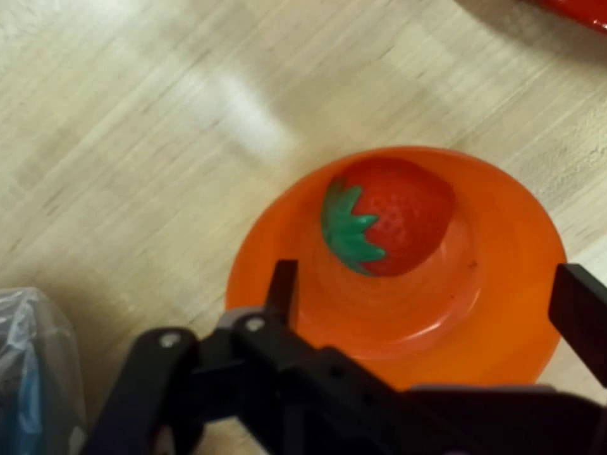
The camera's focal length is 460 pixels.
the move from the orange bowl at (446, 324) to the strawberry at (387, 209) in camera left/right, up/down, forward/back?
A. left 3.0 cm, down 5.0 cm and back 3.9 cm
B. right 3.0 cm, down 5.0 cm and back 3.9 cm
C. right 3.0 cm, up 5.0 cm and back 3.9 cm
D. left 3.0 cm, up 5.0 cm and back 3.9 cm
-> D. left 3.0 cm, up 5.0 cm and back 3.9 cm
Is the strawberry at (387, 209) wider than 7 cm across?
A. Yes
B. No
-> B. No
